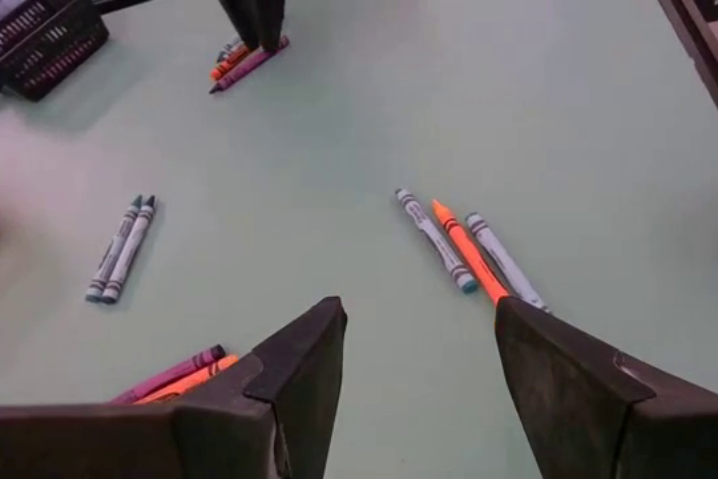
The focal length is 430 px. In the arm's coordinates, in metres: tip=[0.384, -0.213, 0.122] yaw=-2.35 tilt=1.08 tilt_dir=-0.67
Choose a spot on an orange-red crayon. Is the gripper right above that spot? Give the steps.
Orange-red crayon: at (460, 233)
Going straight down, the gripper lands at: (453, 450)
Offset right in the image ≈ 0.018 m
Offset up in the image ≈ 0.105 m
Image right, in the arm's axes = (cos(yaw), sin(yaw)) = (cos(-2.35), sin(-2.35)) = (-0.703, -0.711)
Image up, in the arm's axes = (-sin(yaw), cos(yaw)) = (0.711, -0.703)
Move = offset right × image right + offset up × image up = 0.018 × (-0.703, -0.711) + 0.105 × (0.711, -0.703) = (0.062, -0.087) m
Goal = tip + move = (0.384, -0.213) + (0.062, -0.087) = (0.446, -0.300) m
Length of the move = √(0.062² + (-0.087)²) = 0.107 m
Lined up (within 0.02 m)? 0.107 ≥ 0.02, so no
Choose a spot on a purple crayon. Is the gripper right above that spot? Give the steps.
Purple crayon: at (206, 358)
Going straight down, the gripper lands at: (453, 450)
Offset right in the image ≈ -0.128 m
Offset up in the image ≈ 0.051 m
Image right, in the arm's axes = (cos(yaw), sin(yaw)) = (cos(-2.35), sin(-2.35)) = (-0.703, -0.711)
Image up, in the arm's axes = (-sin(yaw), cos(yaw)) = (0.711, -0.703)
Move = offset right × image right + offset up × image up = -0.128 × (-0.703, -0.711) + 0.051 × (0.711, -0.703) = (0.126, 0.055) m
Goal = tip + move = (0.384, -0.213) + (0.126, 0.055) = (0.510, -0.158) m
Length of the move = √(0.126² + 0.055²) = 0.137 m
Lined up (within 0.02 m)? 0.137 ≥ 0.02, so no
